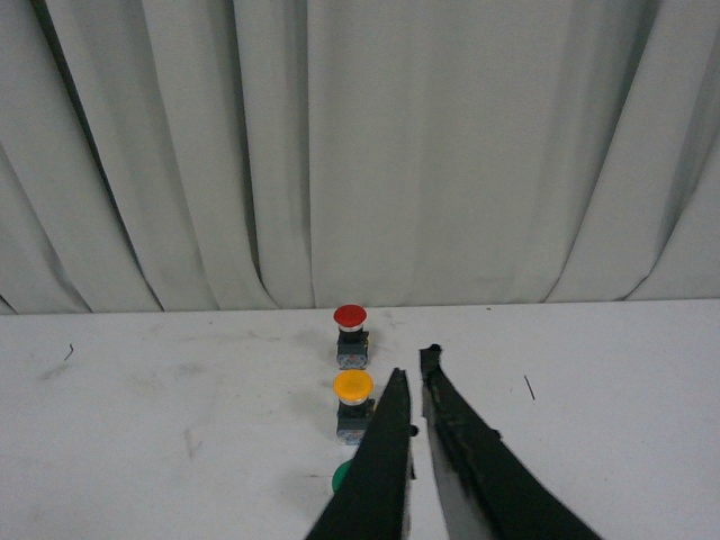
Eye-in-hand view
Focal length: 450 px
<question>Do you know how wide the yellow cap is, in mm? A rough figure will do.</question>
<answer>~37 millimeters</answer>
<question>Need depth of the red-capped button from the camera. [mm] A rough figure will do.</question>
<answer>~518 millimeters</answer>
